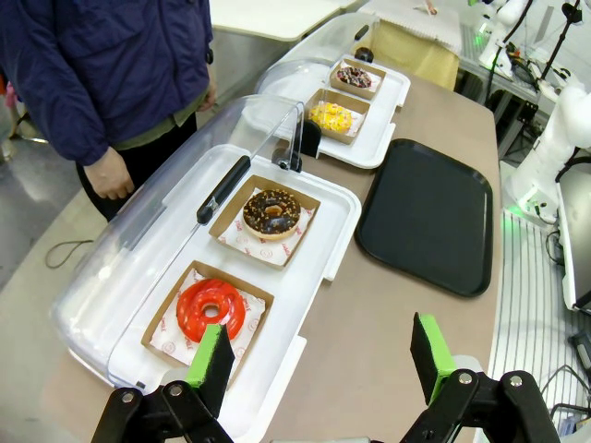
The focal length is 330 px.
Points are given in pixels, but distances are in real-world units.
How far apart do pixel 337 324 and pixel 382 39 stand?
1.466m

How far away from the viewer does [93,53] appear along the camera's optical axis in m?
0.384

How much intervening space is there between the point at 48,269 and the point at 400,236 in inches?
65.55

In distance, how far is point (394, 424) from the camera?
0.393m

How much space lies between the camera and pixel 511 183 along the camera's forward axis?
2.977 ft

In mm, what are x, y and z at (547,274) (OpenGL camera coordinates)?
(683, -100, -753)

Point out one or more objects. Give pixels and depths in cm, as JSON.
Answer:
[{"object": "red-glazed donut", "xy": [210, 309], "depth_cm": 42.9}, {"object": "black tray", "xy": [427, 210], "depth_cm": 61.3}]

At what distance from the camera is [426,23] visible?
4.460 feet

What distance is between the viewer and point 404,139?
0.717 meters

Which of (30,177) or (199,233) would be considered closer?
(199,233)

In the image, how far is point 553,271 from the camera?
2.501 ft

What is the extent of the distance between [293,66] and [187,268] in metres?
0.464

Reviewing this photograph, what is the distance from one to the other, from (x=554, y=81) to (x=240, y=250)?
2.195 m

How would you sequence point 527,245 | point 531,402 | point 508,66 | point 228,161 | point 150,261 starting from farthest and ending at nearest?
point 508,66 → point 527,245 → point 228,161 → point 150,261 → point 531,402

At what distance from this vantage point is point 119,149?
0.576 meters

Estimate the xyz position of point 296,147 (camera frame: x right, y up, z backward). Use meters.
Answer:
(-0.009, 0.152, -0.539)

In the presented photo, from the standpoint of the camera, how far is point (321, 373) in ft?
1.395

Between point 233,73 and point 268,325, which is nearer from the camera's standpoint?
point 268,325
